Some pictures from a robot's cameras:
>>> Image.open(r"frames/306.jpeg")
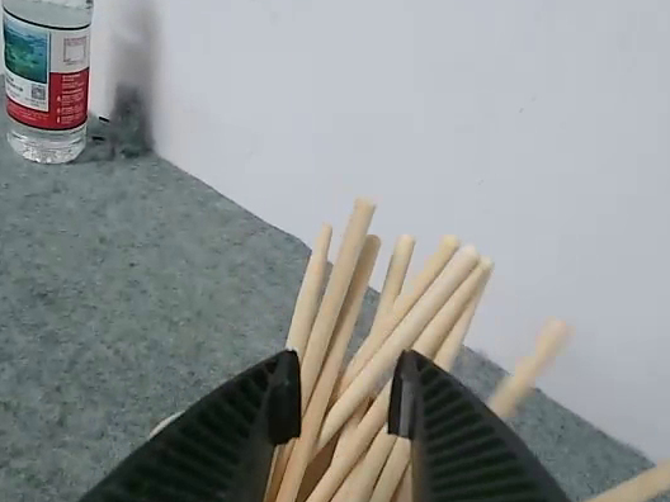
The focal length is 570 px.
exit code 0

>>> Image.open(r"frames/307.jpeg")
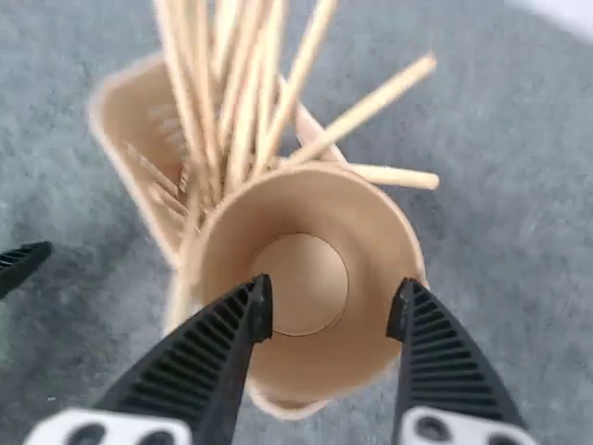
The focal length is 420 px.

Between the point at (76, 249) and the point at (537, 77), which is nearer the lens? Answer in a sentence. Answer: Between the point at (537, 77) and the point at (76, 249), the one that comes first in depth is the point at (76, 249).
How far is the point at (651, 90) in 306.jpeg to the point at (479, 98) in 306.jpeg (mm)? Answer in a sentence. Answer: From the point at (651, 90) in 306.jpeg to the point at (479, 98) in 306.jpeg it is 97 millimetres.
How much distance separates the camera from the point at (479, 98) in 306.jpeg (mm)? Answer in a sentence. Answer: The scene depth at the point at (479, 98) in 306.jpeg is 366 millimetres.
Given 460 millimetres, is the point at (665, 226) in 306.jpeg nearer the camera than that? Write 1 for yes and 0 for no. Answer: 1
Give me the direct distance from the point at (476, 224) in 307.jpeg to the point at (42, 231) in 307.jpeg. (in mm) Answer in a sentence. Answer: Measured point to point, the point at (476, 224) in 307.jpeg and the point at (42, 231) in 307.jpeg are 332 millimetres apart.
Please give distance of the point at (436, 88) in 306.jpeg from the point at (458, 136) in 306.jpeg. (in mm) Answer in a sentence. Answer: The distance separating the point at (436, 88) in 306.jpeg and the point at (458, 136) in 306.jpeg is roughly 35 millimetres.
